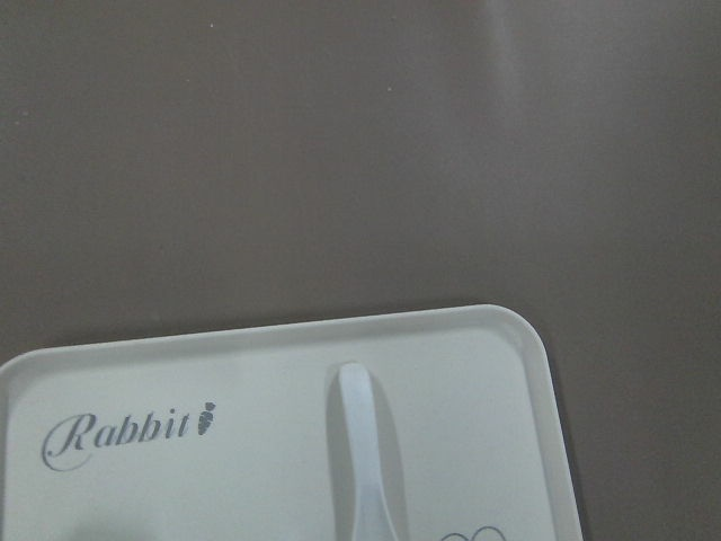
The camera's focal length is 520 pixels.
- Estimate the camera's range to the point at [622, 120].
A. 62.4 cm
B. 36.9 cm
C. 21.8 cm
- B
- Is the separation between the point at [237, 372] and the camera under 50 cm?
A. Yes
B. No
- A
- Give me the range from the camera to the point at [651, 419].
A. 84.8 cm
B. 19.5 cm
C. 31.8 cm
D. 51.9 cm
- C
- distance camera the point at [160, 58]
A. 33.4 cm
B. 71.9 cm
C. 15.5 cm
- A
